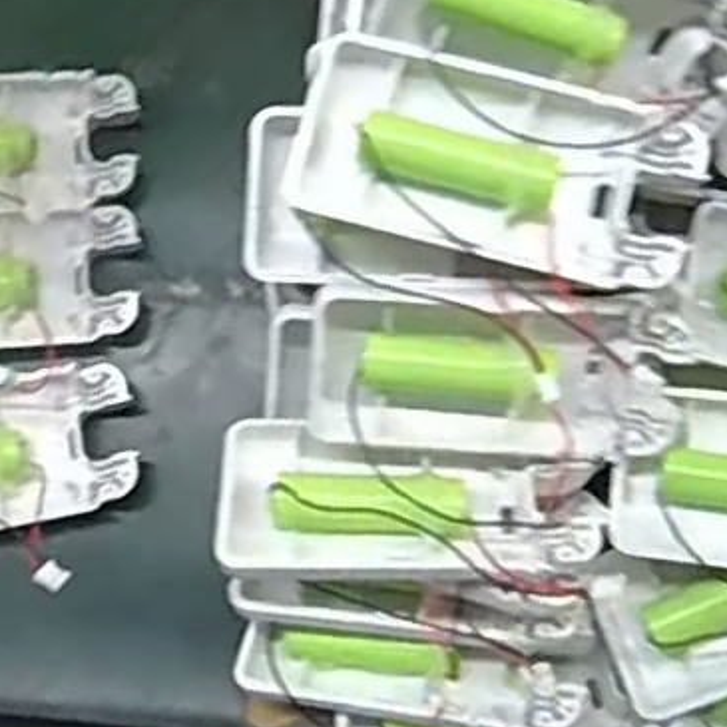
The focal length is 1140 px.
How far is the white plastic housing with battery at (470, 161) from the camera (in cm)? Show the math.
Edge pixels: (290, 147), (685, 248)
True size ≈ 9.8 cm
Size in pixels = √((685 - 290)² + (248 - 147)²) = 408 px
Distance from the camera = focal length · true size / size in pixels = 1140 · 9.8 / 408 = 27.4 cm
